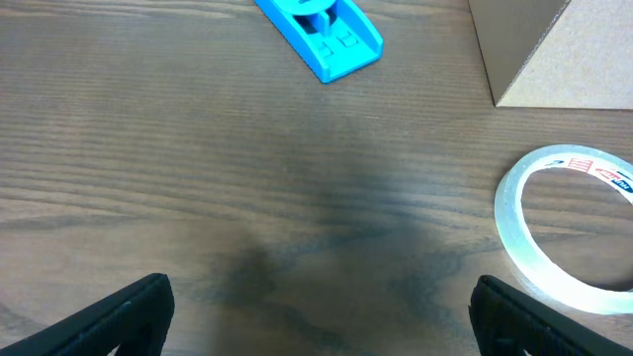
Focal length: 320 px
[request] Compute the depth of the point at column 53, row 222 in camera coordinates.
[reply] 18.8 cm
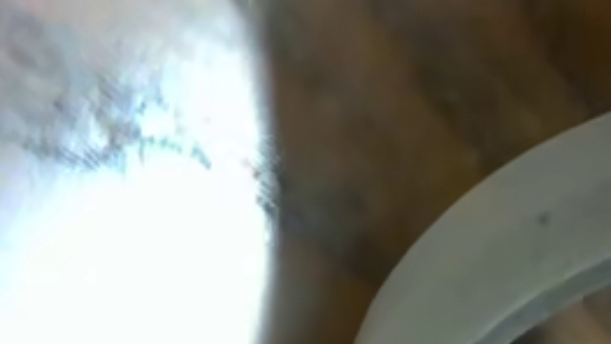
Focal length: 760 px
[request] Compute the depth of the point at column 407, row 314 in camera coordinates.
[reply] 6.7 cm
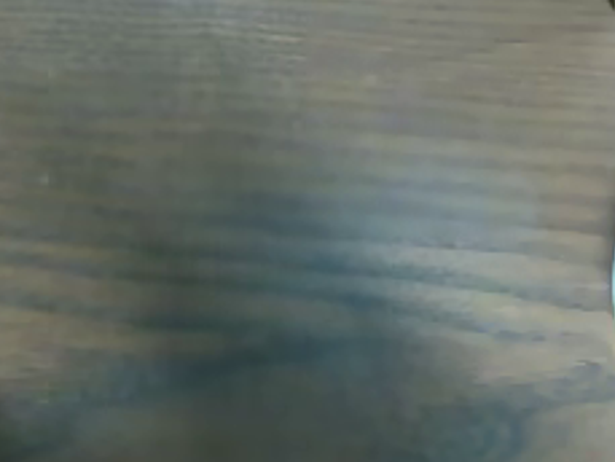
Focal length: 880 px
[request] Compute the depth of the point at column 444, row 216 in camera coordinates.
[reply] 20.4 cm
